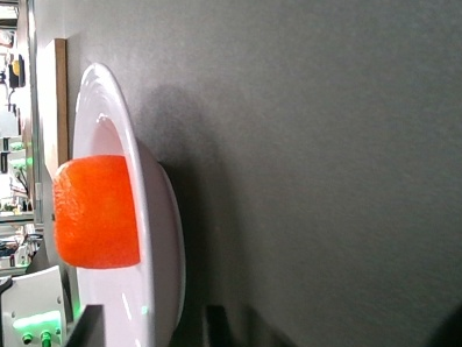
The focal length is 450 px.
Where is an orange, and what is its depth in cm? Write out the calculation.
Position in the image: (96, 235)
Endpoints: (87, 157), (99, 267)
Size in pixels = √((99 − 87)² + (267 − 157)²) = 111 px
Real size ≈ 6.1 cm
Distance = focal length × real size / size in pixels = 450 × 6.1 / 111 = 24.7 cm
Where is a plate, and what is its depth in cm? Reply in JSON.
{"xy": [127, 310], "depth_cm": 28.4}
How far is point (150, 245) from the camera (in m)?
0.16
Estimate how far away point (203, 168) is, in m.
0.20
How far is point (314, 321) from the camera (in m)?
0.13
